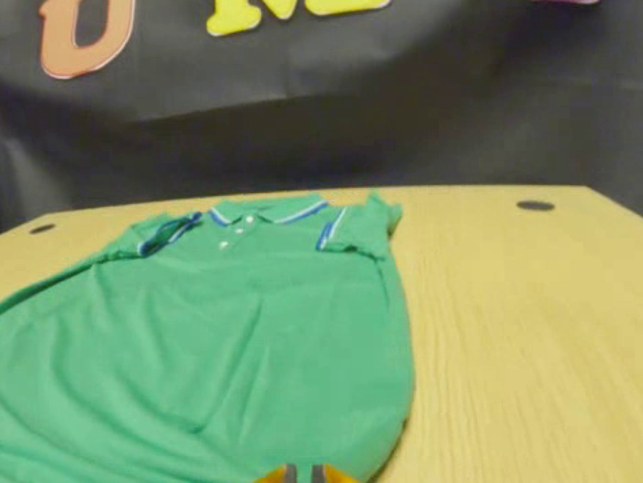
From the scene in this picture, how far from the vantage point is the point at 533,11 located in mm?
551

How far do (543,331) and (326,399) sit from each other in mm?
158

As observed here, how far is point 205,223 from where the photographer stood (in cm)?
58.1

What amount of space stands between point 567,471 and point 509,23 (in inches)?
27.71

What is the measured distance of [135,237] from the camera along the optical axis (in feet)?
1.752

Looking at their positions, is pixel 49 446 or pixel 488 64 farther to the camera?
pixel 488 64

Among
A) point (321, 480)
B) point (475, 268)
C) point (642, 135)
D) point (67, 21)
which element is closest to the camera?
point (321, 480)

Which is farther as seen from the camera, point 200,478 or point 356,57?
point 356,57

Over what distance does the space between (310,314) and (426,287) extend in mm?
101

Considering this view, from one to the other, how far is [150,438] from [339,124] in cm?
64.4

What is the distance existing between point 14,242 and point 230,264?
52.8 centimetres

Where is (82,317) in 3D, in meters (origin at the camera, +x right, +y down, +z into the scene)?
(-0.213, 0.072, 0.338)

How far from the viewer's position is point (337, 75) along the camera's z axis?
2.265ft

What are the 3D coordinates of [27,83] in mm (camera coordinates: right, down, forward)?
(-696, -456, 803)

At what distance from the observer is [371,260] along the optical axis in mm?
408

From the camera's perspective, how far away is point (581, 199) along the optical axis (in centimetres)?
58.6

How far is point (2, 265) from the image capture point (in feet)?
1.723

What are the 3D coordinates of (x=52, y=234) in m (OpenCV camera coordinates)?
(-0.478, -0.025, 0.667)

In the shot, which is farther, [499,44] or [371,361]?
[499,44]

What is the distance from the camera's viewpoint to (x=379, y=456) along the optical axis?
6.81 inches

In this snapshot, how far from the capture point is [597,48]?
0.535 meters

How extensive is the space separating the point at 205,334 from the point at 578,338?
0.873 ft

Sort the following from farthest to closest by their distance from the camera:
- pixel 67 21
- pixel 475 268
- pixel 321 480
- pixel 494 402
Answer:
pixel 67 21 → pixel 475 268 → pixel 494 402 → pixel 321 480
